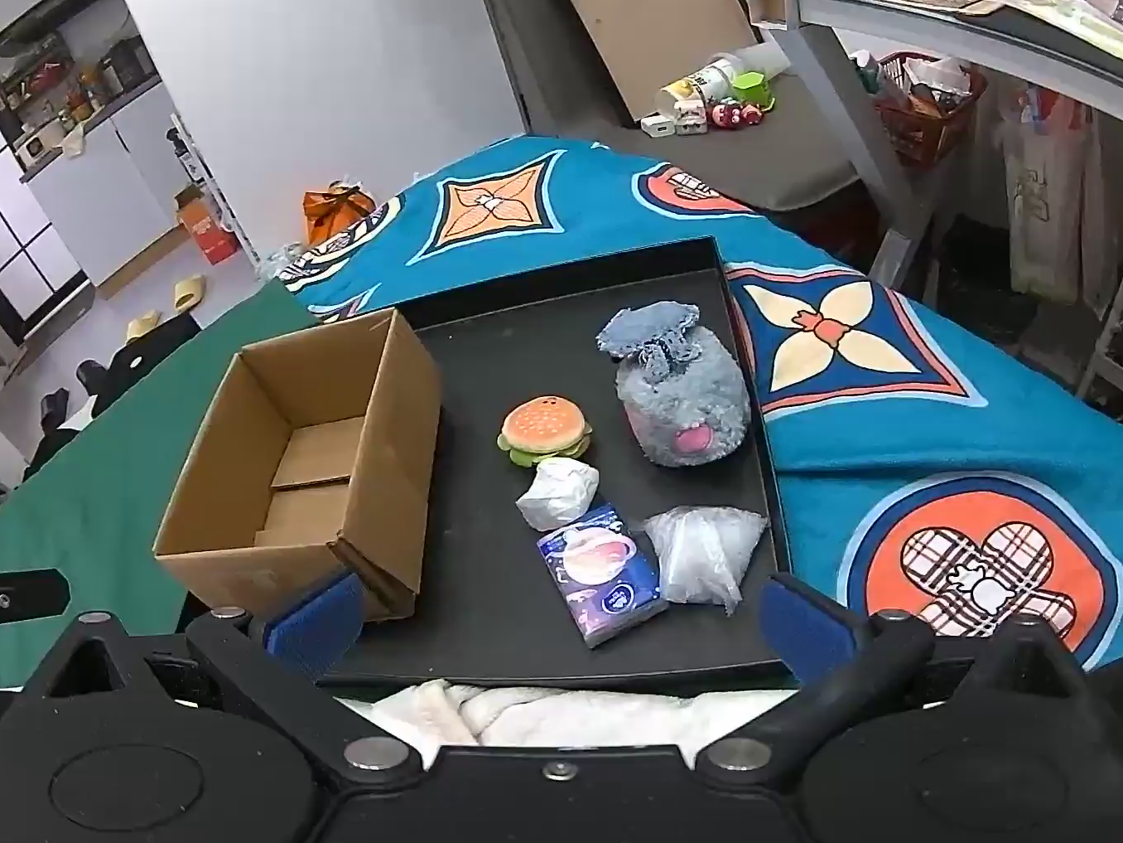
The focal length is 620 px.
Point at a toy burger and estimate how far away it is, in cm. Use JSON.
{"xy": [544, 428], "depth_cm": 37.7}
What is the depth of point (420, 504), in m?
0.376
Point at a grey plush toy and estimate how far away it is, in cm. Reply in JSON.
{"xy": [682, 394], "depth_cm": 33.0}
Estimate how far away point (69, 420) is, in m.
1.509
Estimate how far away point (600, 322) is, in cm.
47.1
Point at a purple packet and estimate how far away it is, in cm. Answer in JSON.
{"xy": [600, 569], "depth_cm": 31.9}
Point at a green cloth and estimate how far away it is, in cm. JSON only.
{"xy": [84, 517], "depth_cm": 52.2}
